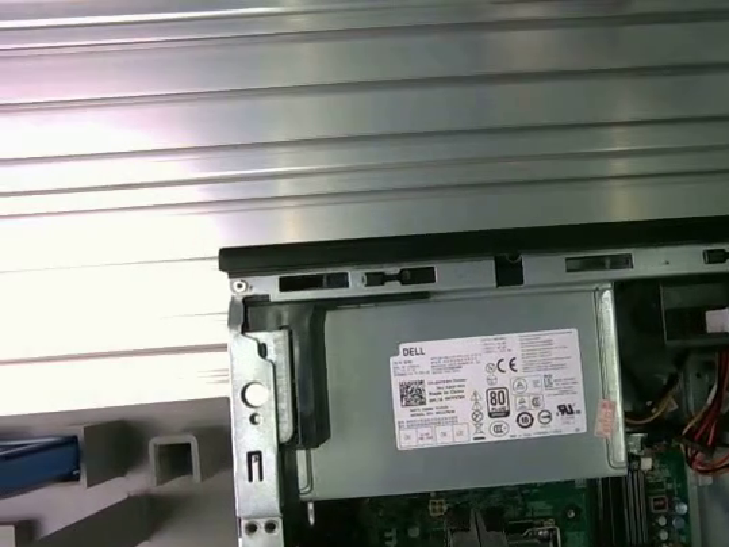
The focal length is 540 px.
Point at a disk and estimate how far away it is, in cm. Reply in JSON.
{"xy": [34, 461], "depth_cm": 29.0}
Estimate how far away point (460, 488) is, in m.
0.213
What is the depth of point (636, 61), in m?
0.384
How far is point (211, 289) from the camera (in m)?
0.372
